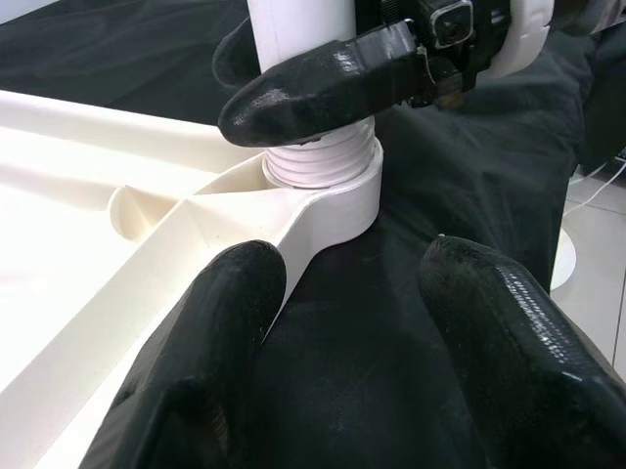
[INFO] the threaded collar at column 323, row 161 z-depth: 152 mm
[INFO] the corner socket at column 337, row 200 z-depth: 162 mm
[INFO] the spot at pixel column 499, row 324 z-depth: 65 mm
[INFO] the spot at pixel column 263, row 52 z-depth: 128 mm
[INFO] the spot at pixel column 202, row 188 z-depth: 164 mm
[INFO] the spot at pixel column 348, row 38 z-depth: 122 mm
